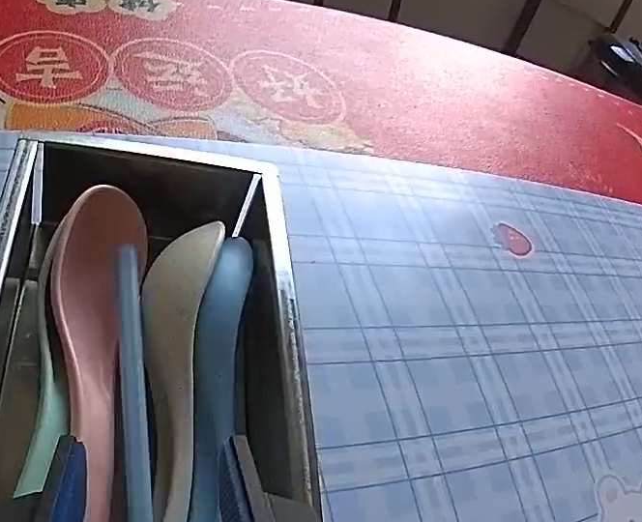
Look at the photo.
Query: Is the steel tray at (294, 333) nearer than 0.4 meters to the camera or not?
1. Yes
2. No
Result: 1
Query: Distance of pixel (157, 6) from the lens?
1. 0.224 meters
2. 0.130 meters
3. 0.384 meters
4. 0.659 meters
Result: 3
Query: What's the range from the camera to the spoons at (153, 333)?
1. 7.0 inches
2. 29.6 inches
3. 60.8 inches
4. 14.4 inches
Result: 1
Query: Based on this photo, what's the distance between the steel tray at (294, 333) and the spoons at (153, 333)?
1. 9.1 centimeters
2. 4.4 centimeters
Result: 2
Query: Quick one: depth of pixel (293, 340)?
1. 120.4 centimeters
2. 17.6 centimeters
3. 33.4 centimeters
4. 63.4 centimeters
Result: 2
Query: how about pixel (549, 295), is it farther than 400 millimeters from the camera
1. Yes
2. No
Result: 2
